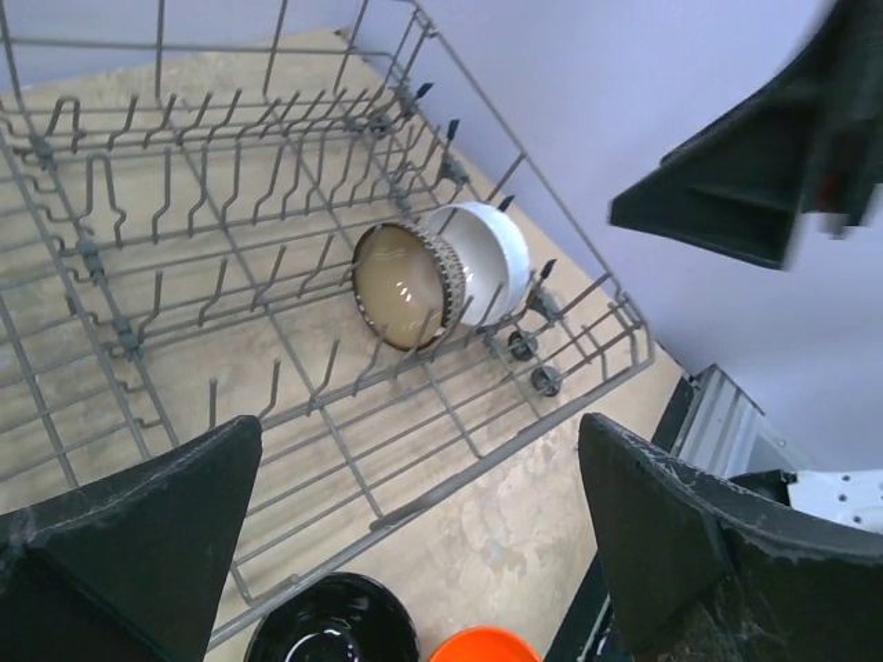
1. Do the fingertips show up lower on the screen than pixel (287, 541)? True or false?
False.
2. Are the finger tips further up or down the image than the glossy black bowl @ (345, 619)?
The finger tips are further up in the image.
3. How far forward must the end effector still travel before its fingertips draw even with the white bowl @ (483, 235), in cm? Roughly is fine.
Roughly 30 cm.
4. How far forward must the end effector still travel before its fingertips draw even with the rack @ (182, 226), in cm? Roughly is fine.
Roughly 33 cm.
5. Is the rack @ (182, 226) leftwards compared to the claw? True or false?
True
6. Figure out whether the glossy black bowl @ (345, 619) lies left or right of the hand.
Going by the photo, left.
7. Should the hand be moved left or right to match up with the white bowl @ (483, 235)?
The answer is right.
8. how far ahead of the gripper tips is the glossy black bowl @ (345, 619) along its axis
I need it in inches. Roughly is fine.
1 in along the approach axis.
